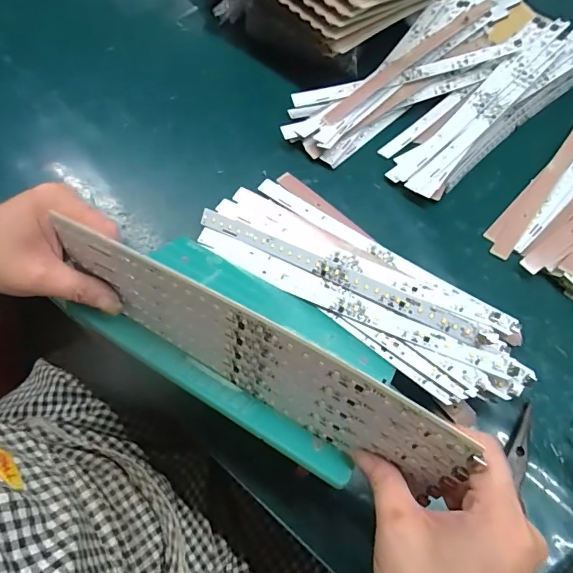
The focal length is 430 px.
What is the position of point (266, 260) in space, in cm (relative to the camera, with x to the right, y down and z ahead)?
(-1.9, -2.6, 41.4)

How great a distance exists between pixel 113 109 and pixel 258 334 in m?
0.43

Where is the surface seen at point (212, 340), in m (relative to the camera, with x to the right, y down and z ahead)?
(-0.049, 0.036, 0.284)

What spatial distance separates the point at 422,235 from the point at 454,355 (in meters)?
0.15

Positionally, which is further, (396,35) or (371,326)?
(396,35)

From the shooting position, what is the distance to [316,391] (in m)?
0.26

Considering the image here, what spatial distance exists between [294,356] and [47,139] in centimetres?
44.6

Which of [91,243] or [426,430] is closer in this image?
[426,430]

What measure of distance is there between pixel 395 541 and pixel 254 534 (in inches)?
10.72

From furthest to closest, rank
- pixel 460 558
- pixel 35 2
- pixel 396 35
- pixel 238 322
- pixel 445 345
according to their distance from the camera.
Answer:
pixel 35 2, pixel 396 35, pixel 445 345, pixel 238 322, pixel 460 558

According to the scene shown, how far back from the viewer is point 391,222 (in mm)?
448

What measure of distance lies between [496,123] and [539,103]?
8.1cm

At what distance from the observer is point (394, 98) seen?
0.51m

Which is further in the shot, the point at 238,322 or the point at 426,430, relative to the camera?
the point at 238,322

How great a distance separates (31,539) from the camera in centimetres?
22.5

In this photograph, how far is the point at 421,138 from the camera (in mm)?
501

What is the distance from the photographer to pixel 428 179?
0.46 meters

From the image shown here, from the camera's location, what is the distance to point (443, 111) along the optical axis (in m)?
0.52

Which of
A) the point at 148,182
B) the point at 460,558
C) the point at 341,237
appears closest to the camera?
the point at 460,558

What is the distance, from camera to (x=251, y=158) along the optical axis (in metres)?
0.49

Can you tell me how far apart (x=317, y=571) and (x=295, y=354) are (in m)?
0.31

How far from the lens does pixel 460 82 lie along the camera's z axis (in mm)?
522

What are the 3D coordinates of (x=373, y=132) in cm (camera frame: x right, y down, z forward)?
(10.4, -18.4, 50.8)
